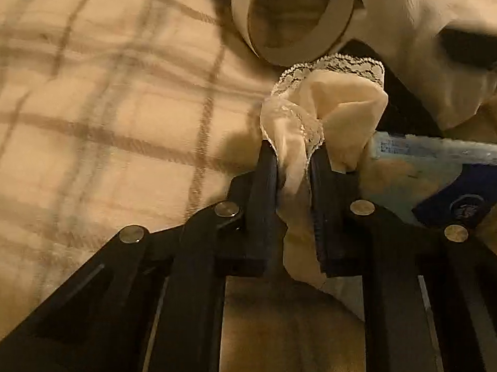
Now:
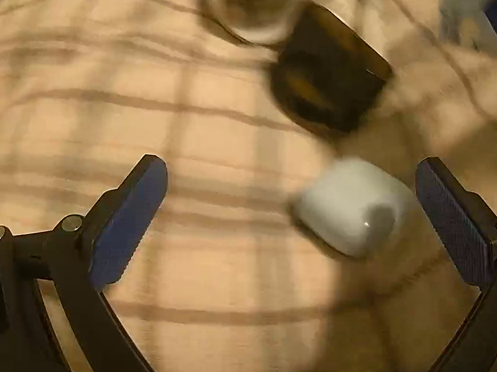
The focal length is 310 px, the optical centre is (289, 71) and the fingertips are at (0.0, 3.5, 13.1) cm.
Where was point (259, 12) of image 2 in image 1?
[281, 27]
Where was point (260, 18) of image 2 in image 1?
[283, 34]
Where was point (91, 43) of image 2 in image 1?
[85, 51]
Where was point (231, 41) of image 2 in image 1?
[251, 62]
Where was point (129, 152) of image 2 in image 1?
[130, 214]
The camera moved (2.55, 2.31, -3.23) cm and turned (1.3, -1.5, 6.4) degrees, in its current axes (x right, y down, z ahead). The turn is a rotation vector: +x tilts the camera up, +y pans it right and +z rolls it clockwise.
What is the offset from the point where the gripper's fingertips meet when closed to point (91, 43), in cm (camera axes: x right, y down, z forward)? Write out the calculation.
Same point in image 1: (85, 51)
Lens distortion: too large to triangulate
Estimated depth ≈ 17.6 cm
Right of the camera ≈ -13.3 cm
Down from the camera ≈ -1.9 cm
Offset = (right, down, depth) − fingertips = (-13.3, -1.9, 17.6) − (0.0, 3.5, 13.1) = (-13.3, -5.4, 4.5) cm
Between the fingers? no
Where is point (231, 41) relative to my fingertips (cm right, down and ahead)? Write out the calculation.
Same point in image 1: (251, 62)
Lens distortion: small
With the camera's turn undone = (251, 62) rotated by (-1.3, 1.5, -6.4) degrees = (259, 73)
Parallax in y = 73 − 41 = 32 px
Pixels from centre = 73 − 71 = 2 px
Depth = (focal length × move down − pixels from centre × move ahead) ÷ parallax = (310 × 2.31 − 2 × (-3.23)) ÷ 32 = (716.1 − (-6.46)) ÷ 32 = 722.56 ÷ 32 = 22.6 cm
Right of the camera = (x − centre x) × depth ÷ focal length = (231 − 289) × 22.6 ÷ 310 = -4.2 cm
Down from the camera = (y − centre y) × depth ÷ focal length = (41 − 71) × 22.6 ÷ 310 = -2.2 cm
Offset = (right, down, depth) − fingertips = (-4.2, -2.2, 22.6) − (0.0, 3.5, 13.1) = (-4.2, -5.7, 9.5) cm
Between the fingers? no
